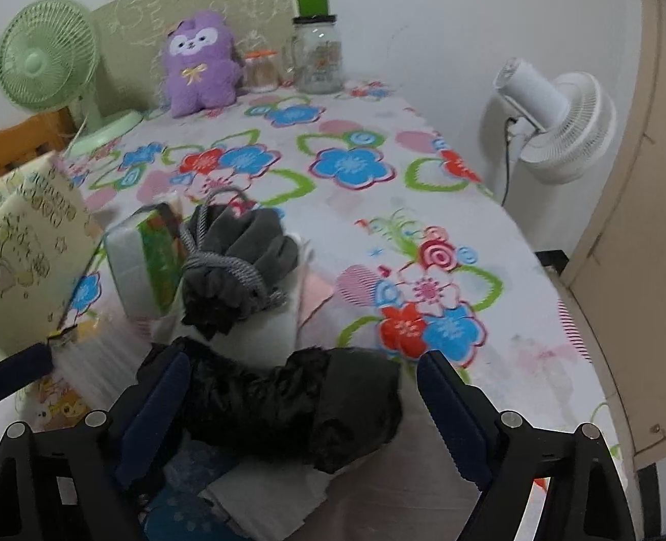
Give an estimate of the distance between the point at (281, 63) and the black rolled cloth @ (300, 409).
576 mm.
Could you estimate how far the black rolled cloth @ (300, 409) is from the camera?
98 mm.
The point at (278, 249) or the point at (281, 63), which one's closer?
The point at (278, 249).
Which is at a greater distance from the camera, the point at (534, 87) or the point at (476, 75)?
The point at (476, 75).
